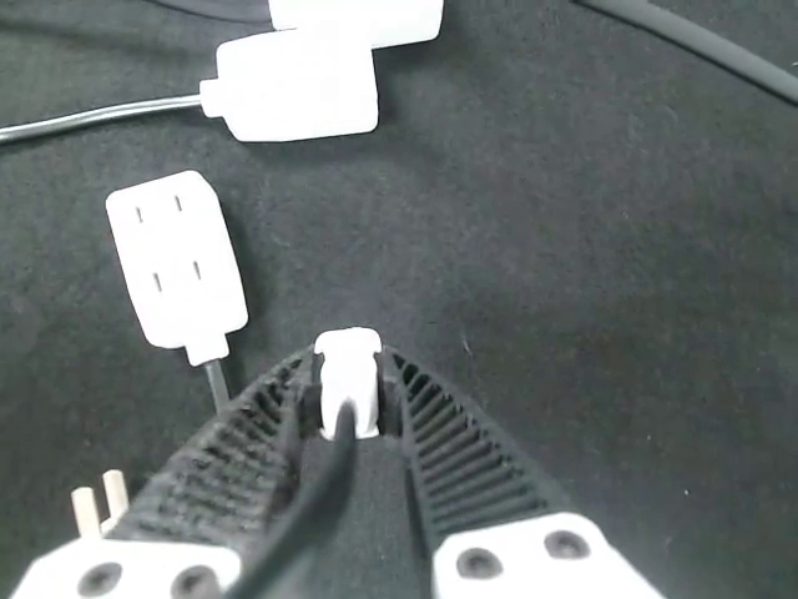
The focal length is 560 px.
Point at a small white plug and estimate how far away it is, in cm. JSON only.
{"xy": [301, 84], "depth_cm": 17.3}
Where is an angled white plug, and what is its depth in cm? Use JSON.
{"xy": [167, 221], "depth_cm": 16.7}
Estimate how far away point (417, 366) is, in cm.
12.5
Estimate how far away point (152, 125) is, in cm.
19.2
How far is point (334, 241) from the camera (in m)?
0.186
